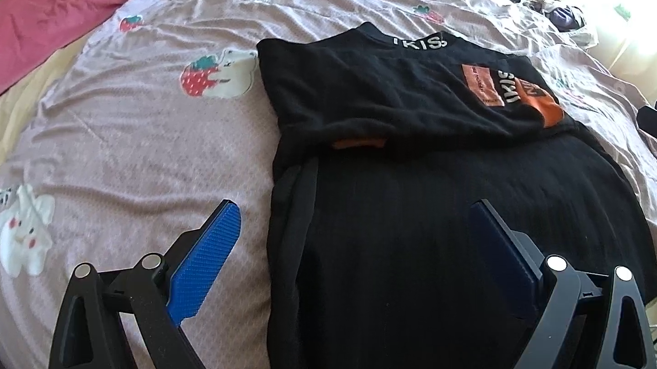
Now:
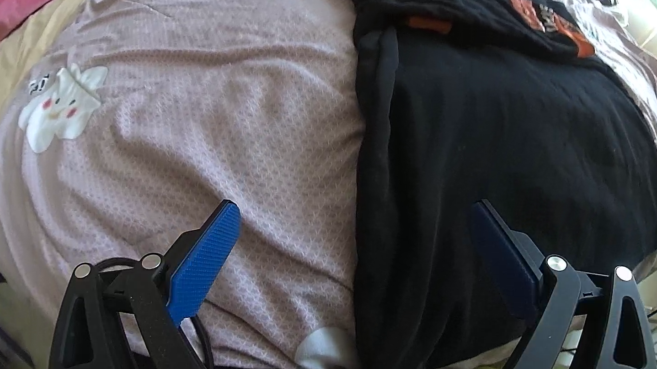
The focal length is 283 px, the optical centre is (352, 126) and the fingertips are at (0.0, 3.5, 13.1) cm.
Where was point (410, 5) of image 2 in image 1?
[334, 127]
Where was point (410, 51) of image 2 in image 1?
[330, 189]
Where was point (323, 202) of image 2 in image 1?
[245, 363]
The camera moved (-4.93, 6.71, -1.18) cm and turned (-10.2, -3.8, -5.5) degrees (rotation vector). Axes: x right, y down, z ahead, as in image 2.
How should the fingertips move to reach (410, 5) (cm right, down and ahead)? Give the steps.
Same point in image 1: (334, 127)
Lens distortion: too large to triangulate
Depth: about 22.5 cm
Right of the camera: about 5.0 cm
Down from the camera: about -10.5 cm
From the fingertips = (right, down, depth) - fingertips = (5.0, -10.5, 22.5) - (0.0, 3.5, 13.1) = (5.0, -14.0, 9.4) cm
Would closing now pinch that exact spot? no
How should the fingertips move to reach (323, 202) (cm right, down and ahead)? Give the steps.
Same point in image 1: (245, 363)
Lens distortion: too large to triangulate
Depth: about 14.0 cm
Right of the camera = (x - centre x) * depth / focal length = (323 - 352) * 14.0 / 283 = -1.4 cm
Down from the camera = (y - centre y) * depth / focal length = (202 - 126) * 14.0 / 283 = 3.8 cm
From the fingertips = (right, down, depth) - fingertips = (-1.4, 3.8, 14.0) - (0.0, 3.5, 13.1) = (-1.4, 0.3, 0.9) cm
Would closing now pinch that exact spot? maybe
